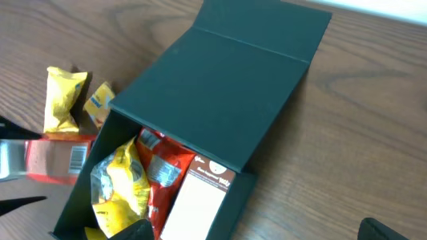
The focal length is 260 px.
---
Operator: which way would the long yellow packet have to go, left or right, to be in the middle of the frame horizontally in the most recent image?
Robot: right
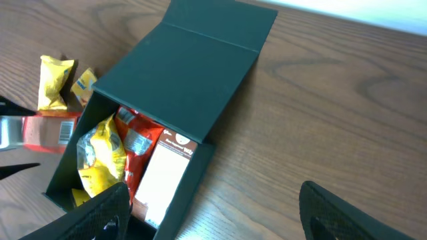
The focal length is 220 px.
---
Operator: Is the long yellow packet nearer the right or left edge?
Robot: left
